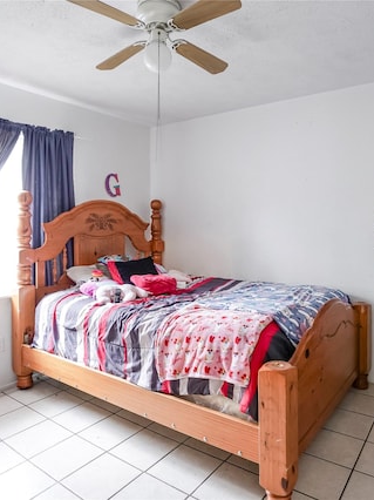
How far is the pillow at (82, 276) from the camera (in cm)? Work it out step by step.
Edge pixels: (66, 269), (95, 268)
Physical size ≈ 25.1 cm
Apparent size = √((95 − 66)² + (269 − 268)²) = 29 px
Focal length ≈ 360 px
Distance = focal length × physical size / apparent size = 360 × 25.1 / 29 = 311.6 cm
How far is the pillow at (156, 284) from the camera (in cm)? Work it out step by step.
Edge pixels: (132, 284), (177, 282)
Physical size ≈ 36.2 cm
Apparent size = √((177 − 132)² + (284 − 282)²) = 45 px
Distance = focal length × physical size / apparent size = 360 × 36.2 / 45 = 289.6 cm
